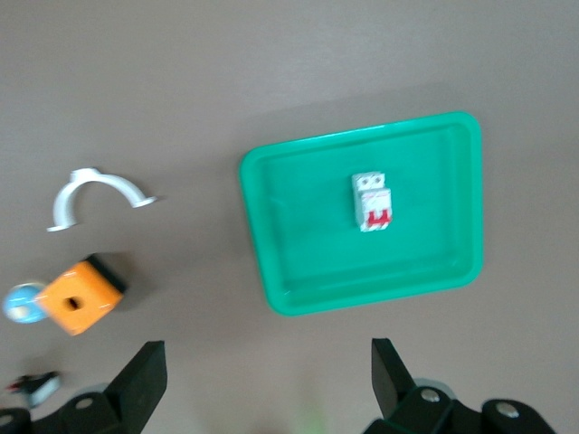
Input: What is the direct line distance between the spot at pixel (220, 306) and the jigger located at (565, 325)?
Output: I can't tell, because I don't see any jigger.
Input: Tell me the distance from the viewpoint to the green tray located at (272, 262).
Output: 52.4 cm
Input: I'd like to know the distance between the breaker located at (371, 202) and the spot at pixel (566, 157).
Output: 31.3 cm
